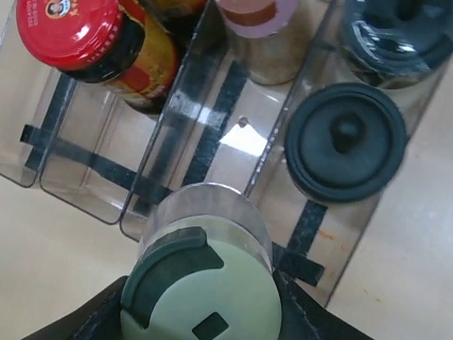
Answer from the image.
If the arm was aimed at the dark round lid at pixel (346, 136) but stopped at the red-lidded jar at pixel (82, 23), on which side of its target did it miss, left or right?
left

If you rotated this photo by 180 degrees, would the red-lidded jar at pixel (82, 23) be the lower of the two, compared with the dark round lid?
yes

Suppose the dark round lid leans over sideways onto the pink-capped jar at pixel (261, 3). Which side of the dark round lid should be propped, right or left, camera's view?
left

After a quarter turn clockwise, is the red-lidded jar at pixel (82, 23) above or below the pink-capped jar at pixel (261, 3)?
above

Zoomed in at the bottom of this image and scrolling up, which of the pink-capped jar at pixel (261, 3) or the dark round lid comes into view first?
the dark round lid

